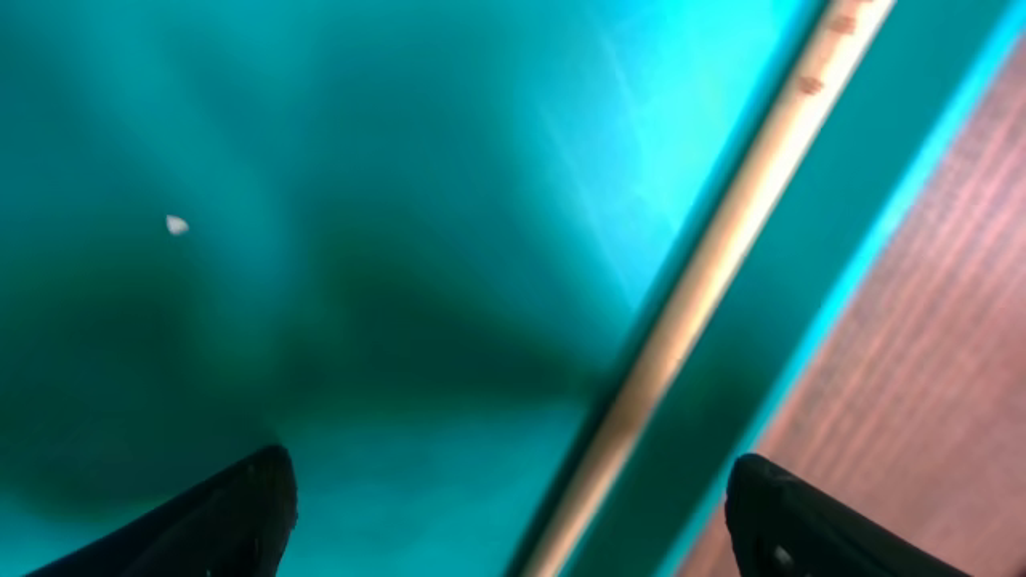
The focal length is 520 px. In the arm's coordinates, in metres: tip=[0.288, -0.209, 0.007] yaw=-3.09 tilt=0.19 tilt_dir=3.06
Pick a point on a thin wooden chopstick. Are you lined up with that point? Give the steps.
Thin wooden chopstick: pixel (757, 186)
Spot straight below the gripper: (497, 423)
Gap right in the image ≈ 0.046 m
Gap up in the image ≈ 0.048 m
Image right, in the arm's axes = (cos(yaw), sin(yaw)) = (cos(-3.09), sin(-3.09)) = (-0.999, -0.052)
Image up, in the arm's axes = (-sin(yaw), cos(yaw)) = (0.052, -0.999)
Move = gap right × image right + gap up × image up = 0.046 × (-0.999, -0.052) + 0.048 × (0.052, -0.999) = (-0.043, -0.050) m
New position = tip + move = (0.288, -0.209) + (-0.043, -0.050) = (0.245, -0.259) m
Distance to move = √((-0.043)² + (-0.050)²) = 0.066 m
Lined up (within 0.02 m)? 0.066 ≥ 0.02, so no
